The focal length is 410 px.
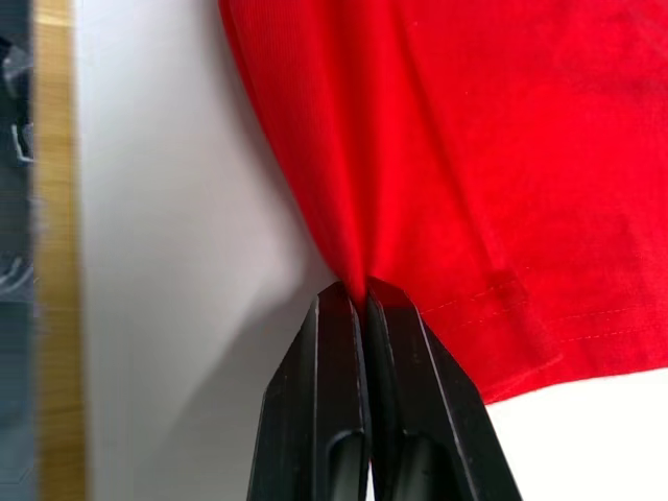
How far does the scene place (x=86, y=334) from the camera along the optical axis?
3.27 inches

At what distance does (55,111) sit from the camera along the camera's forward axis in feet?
0.298

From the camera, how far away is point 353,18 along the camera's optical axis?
3.92 inches

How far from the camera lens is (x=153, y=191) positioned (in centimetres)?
9.4

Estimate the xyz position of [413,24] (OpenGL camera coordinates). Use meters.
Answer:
(0.022, 0.061, -0.111)

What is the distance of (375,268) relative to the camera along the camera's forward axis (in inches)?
3.74

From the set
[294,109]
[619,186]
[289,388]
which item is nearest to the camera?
[289,388]

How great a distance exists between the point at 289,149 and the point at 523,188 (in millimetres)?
68

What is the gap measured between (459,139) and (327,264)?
0.052 meters

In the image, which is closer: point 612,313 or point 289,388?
point 289,388

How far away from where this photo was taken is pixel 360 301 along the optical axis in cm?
8.4

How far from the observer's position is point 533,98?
0.404ft

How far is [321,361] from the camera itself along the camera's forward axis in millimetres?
65

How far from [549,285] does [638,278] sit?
0.099 ft

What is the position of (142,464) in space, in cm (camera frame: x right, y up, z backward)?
(-3.9, -4.4, -8.1)

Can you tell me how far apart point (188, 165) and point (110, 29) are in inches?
1.50

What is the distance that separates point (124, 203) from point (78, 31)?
0.141 ft

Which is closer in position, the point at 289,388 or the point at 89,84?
the point at 289,388

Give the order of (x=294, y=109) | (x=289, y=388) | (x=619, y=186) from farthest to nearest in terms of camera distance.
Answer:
(x=619, y=186)
(x=294, y=109)
(x=289, y=388)

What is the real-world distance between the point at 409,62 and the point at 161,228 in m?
0.077

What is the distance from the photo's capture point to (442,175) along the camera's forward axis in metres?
0.107

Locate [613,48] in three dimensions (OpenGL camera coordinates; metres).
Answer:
(0.094, 0.067, -0.136)
